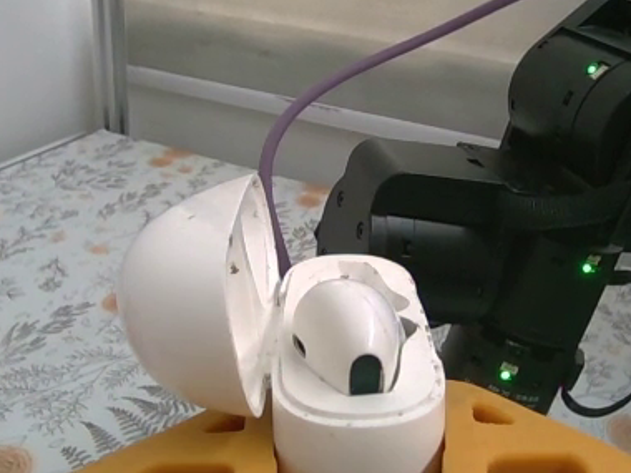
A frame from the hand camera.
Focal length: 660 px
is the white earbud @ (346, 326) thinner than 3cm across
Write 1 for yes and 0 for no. 1
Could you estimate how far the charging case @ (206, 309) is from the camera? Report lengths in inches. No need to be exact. ~3in.
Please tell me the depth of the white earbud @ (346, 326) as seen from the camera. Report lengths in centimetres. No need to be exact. ~7cm.
